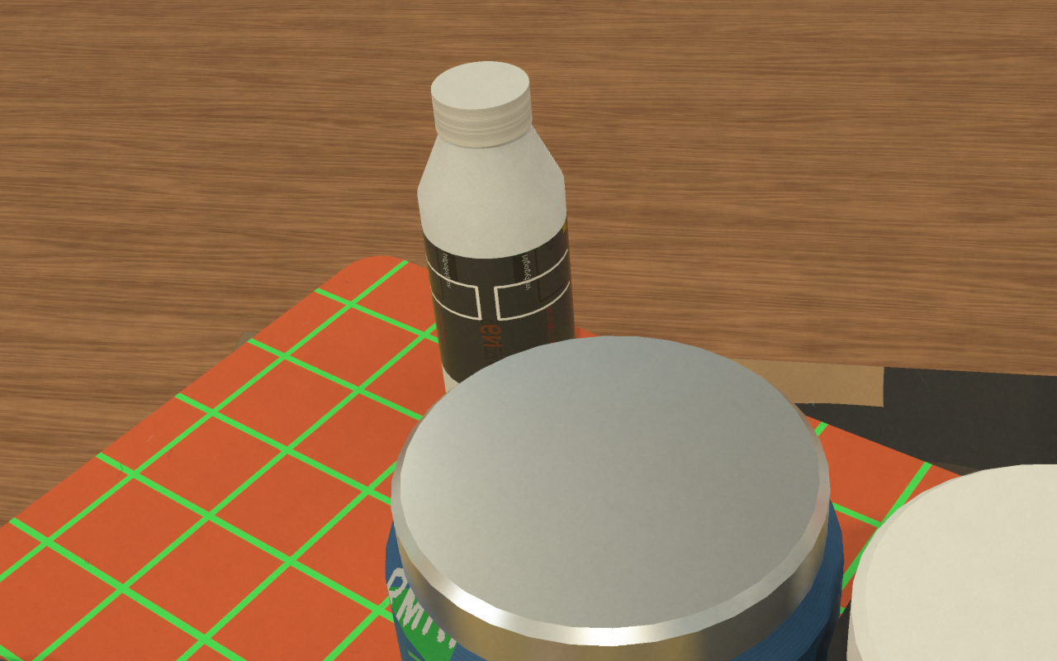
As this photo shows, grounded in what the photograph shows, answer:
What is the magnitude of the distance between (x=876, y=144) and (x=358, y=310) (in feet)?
5.397

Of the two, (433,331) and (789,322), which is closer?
(433,331)

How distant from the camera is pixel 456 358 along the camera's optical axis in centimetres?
47.9

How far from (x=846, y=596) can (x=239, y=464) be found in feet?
0.669

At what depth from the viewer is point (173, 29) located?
254.6 centimetres

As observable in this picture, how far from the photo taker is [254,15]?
256.6 centimetres

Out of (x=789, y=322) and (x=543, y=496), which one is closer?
(x=543, y=496)

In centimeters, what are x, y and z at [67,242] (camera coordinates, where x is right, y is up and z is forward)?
(-65.0, 12.4, 202.6)

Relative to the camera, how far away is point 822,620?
26.0 centimetres

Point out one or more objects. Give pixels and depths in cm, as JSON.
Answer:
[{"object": "bottle", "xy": [493, 223], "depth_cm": 43.9}]

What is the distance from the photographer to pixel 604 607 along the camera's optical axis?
24.1 centimetres

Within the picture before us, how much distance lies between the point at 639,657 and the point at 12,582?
27.8cm

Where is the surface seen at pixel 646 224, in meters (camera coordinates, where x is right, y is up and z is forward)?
(0.161, 0.144, 1.954)

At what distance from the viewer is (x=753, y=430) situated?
0.895ft

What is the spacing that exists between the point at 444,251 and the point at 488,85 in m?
0.054

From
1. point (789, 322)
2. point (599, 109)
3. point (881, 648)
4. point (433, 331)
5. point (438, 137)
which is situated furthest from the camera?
point (599, 109)

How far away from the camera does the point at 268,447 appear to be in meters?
0.491

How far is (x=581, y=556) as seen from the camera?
0.251 metres
